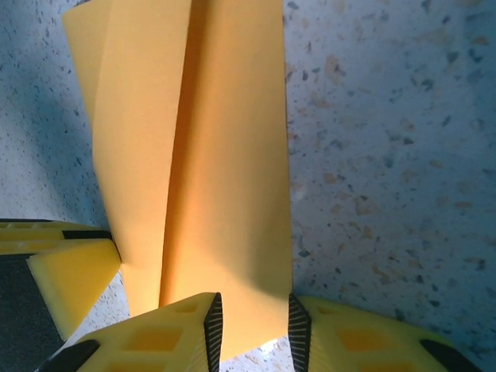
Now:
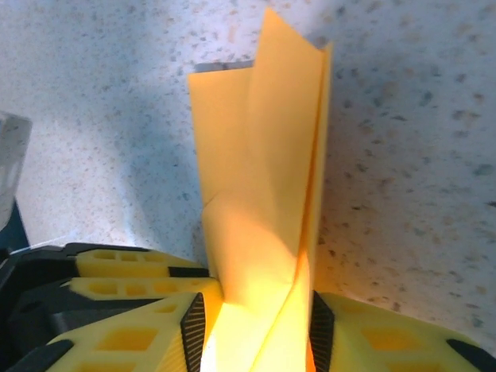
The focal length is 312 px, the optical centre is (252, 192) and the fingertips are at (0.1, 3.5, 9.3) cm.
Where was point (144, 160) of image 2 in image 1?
[43, 134]
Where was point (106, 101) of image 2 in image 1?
[4, 81]
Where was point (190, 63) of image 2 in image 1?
[52, 21]
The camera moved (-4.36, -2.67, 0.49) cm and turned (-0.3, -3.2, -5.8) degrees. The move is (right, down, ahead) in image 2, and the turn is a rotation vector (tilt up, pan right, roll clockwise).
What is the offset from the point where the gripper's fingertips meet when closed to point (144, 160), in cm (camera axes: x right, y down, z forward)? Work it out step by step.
In image 1: (43, 134)
Lens distortion: small
With the camera's turn undone = (43, 134) rotated by (0.3, 3.2, 5.8) degrees = (74, 115)
Shift in x = 74 − 144 = -70 px
Pixels from centre = 74 − 252 = -178 px
Depth = (focal length × move right − pixels from centre × move ahead) ÷ shift = (312 × (-4.36) − (-178) × 0.49) ÷ (-70) = (-1360.32 − (-87.22)) ÷ (-70) = -1273.1 ÷ (-70) = 18.2 cm
Right of the camera = (x − centre x) × depth ÷ focal length = (144 − 252) × 18.2 ÷ 312 = -6.3 cm
Down from the camera = (y − centre y) × depth ÷ focal length = (160 − 192) × 18.2 ÷ 312 = -1.9 cm
From the fingertips = (right, down, depth) − fingertips = (-6.3, -1.9, 18.2) − (0.1, 3.5, 9.3) = (-6.4, -5.4, 8.9) cm
Would the fingertips close on that exact spot? no
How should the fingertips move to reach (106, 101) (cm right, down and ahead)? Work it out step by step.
In image 1: (4, 81)
Lens distortion: small
With the camera's turn undone = (4, 81) rotated by (0.3, 3.2, 5.8) degrees = (43, 61)
Shift in x = 43 − 106 = -63 px
Pixels from centre = 43 − 252 = -209 px
Depth = (focal length × move right − pixels from centre × move ahead) ÷ shift = (312 × (-4.36) − (-209) × 0.49) ÷ (-63) = (-1360.32 − (-102.41)) ÷ (-63) = -1257.91 ÷ (-63) = 20.0 cm
Right of the camera = (x − centre x) × depth ÷ focal length = (106 − 252) × 20.0 ÷ 312 = -9.4 cm
Down from the camera = (y − centre y) × depth ÷ focal length = (101 − 192) × 20.0 ÷ 312 = -5.8 cm
From the fingertips = (right, down, depth) − fingertips = (-9.4, -5.8, 20.0) − (0.1, 3.5, 9.3) = (-9.5, -9.3, 10.7) cm
Would the fingertips close on that exact spot? no
